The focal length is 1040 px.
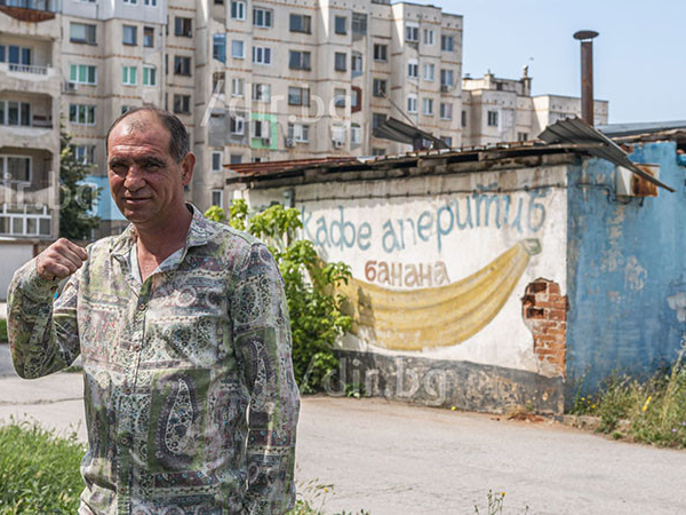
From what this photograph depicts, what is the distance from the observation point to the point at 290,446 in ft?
9.56

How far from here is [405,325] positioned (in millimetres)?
13541

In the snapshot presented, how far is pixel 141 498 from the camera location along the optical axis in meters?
2.93

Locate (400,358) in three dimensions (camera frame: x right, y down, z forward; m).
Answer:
(0.75, 1.32, 13.56)

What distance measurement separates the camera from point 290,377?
301 cm

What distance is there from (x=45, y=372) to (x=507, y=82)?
77733 millimetres

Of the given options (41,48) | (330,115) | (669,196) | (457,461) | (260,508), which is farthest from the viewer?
(330,115)

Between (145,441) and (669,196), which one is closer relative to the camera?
(145,441)

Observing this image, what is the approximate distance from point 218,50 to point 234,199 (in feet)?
155

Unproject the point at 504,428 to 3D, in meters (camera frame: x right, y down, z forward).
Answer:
(1.75, 1.85, 11.25)

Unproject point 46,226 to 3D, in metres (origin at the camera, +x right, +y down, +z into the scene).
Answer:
(-14.81, -1.57, 52.21)

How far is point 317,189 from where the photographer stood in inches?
585

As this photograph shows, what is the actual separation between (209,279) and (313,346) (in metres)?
11.2

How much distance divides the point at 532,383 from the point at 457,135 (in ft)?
206

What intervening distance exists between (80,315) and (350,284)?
11240 mm

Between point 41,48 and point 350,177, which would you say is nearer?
point 350,177

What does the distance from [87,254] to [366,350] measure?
36.1 ft

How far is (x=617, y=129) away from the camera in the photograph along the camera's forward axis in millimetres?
16483

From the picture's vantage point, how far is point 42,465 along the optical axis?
6.96m

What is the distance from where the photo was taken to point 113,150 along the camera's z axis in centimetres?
304

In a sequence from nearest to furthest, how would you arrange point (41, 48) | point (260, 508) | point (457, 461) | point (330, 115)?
point (260, 508) → point (457, 461) → point (41, 48) → point (330, 115)

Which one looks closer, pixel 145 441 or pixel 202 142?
pixel 145 441

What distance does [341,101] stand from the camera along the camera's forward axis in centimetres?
6519
